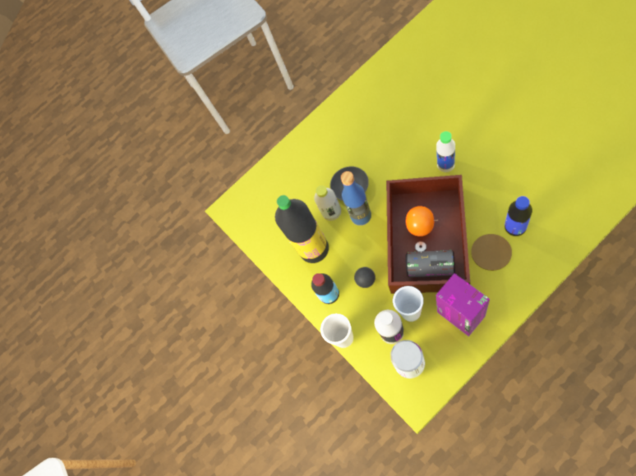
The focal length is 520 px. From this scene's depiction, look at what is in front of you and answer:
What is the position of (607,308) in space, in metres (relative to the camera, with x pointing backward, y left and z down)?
(-1.854, -1.027, 0.252)

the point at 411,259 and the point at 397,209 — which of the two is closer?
the point at 411,259

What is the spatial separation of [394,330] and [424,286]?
0.15m

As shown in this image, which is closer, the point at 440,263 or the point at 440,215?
the point at 440,263

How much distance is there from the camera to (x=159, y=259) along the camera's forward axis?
7.724 ft

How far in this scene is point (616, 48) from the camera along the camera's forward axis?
1506 millimetres

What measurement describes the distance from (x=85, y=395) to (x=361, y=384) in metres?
1.16

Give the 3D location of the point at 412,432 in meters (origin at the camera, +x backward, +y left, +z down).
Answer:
(-1.846, -0.333, 0.686)

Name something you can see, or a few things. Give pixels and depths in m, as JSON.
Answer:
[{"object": "bottle", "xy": [389, 327], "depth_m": 1.226}, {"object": "ball", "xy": [364, 277], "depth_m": 1.358}, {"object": "box", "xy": [462, 304], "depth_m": 1.169}]

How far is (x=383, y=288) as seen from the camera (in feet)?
4.57

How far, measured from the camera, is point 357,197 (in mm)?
1339

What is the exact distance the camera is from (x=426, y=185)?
56.40 inches

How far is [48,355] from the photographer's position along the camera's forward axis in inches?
90.36

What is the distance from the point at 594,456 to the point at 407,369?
0.95 metres

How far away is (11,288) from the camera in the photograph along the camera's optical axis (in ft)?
8.13

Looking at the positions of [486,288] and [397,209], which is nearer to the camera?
[486,288]

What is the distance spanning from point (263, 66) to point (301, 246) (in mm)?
1599

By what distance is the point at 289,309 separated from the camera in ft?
6.96
